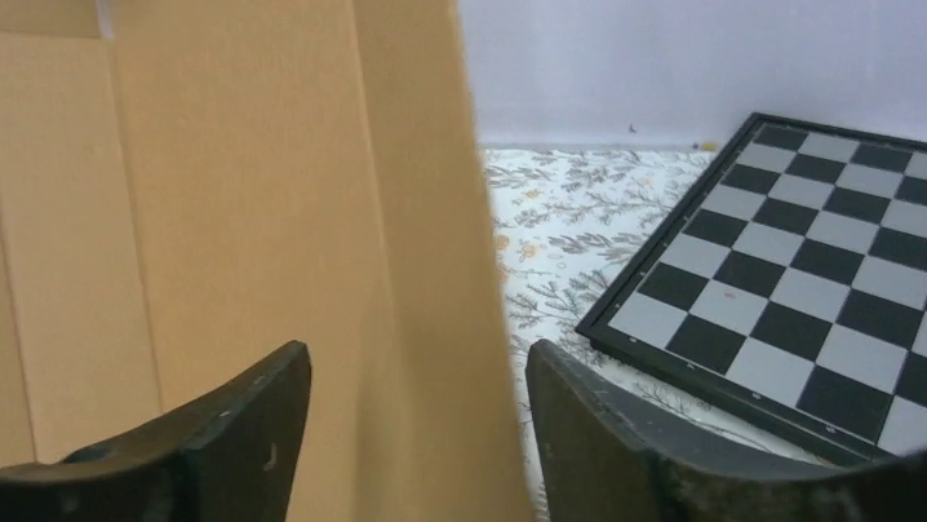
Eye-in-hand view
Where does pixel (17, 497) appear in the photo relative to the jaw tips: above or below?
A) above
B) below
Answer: B
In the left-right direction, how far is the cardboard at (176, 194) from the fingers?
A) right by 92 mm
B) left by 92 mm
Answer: B
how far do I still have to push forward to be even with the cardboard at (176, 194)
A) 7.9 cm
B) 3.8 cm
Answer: A
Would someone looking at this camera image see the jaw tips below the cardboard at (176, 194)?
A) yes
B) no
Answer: A
